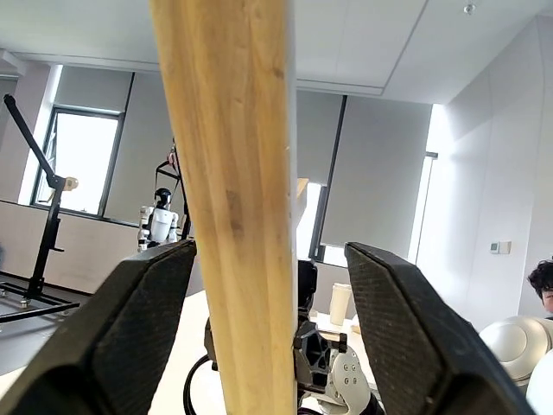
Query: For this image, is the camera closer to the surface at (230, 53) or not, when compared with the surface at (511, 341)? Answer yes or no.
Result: Yes.
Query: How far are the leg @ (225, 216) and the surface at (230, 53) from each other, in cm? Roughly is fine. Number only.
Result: 5
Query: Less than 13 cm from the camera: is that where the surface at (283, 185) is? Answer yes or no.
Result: Yes.
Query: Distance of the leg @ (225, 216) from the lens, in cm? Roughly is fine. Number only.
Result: 9
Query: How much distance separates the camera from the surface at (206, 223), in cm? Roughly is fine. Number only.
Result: 9
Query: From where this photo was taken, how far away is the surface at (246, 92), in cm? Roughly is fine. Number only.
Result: 7
